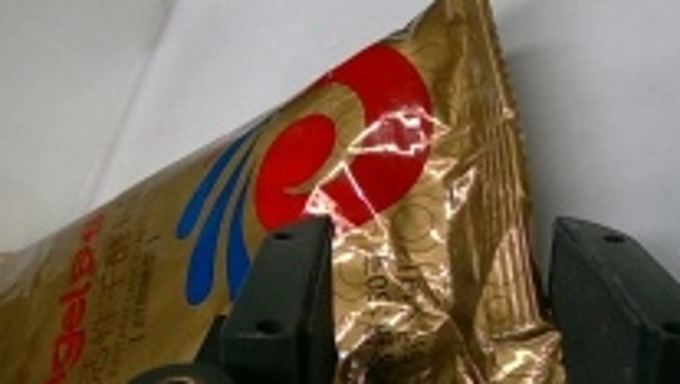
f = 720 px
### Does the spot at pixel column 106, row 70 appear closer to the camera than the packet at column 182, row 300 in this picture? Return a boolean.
false

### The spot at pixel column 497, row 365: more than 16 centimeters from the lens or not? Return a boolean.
false

